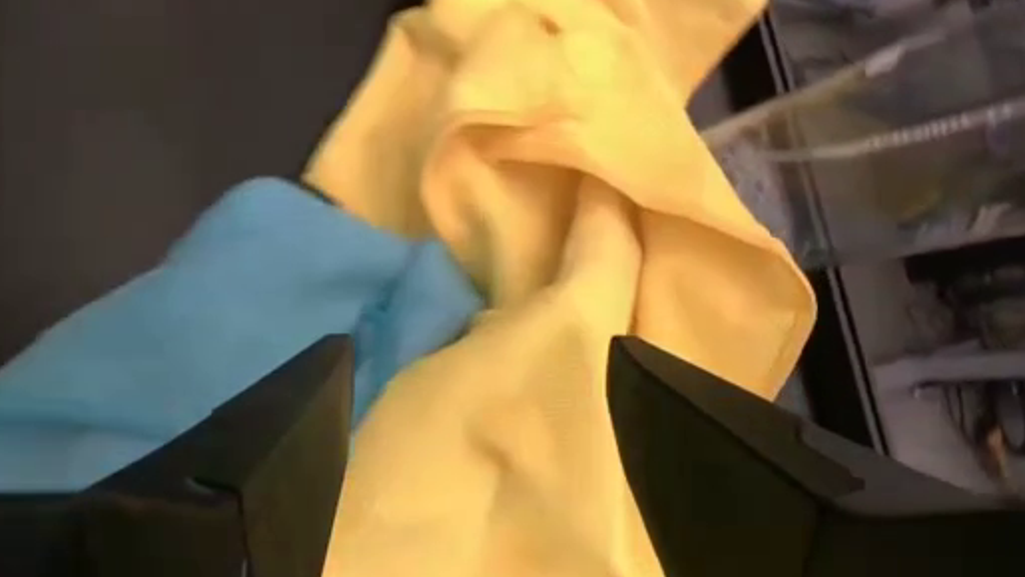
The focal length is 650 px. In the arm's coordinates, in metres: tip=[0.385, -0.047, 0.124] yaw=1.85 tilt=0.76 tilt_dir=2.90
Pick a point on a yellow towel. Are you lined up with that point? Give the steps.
Yellow towel: pixel (581, 266)
Spot straight below the gripper: (290, 399)
Offset right in the picture ~ 0.061 m
Offset up in the picture ~ 0.036 m
Picture right, in the arm's axes = (cos(yaw), sin(yaw)) = (cos(1.85), sin(1.85)) = (-0.276, 0.961)
Picture up, in the arm's axes = (-sin(yaw), cos(yaw)) = (-0.961, -0.276)
Move = offset right * picture right + offset up * picture up = 0.061 * (-0.276, 0.961) + 0.036 * (-0.961, -0.276) = (-0.051, 0.049) m
Target = tip + move = (0.385, -0.047) + (-0.051, 0.049) = (0.334, 0.002) m
Distance to move = sqrt((-0.051)**2 + 0.049**2) = 0.071 m
Lined up (within 0.02 m)? 0.071 >= 0.02, so no
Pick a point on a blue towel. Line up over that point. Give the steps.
Blue towel: pixel (160, 346)
Spot straight below the gripper: (290, 399)
Offset right in the picture ~ -0.046 m
Offset up in the picture ~ 0.010 m
Picture right, in the arm's axes = (cos(yaw), sin(yaw)) = (cos(1.85), sin(1.85)) = (-0.276, 0.961)
Picture up, in the arm's axes = (-sin(yaw), cos(yaw)) = (-0.961, -0.276)
Move = offset right * picture right + offset up * picture up = -0.046 * (-0.276, 0.961) + 0.010 * (-0.961, -0.276) = (0.003, -0.047) m
Target = tip + move = (0.385, -0.047) + (0.003, -0.047) = (0.388, -0.094) m
Distance to move = sqrt(0.003**2 + (-0.047)**2) = 0.047 m
Already lined up (within 0.02 m)? 0.047 >= 0.02, so no
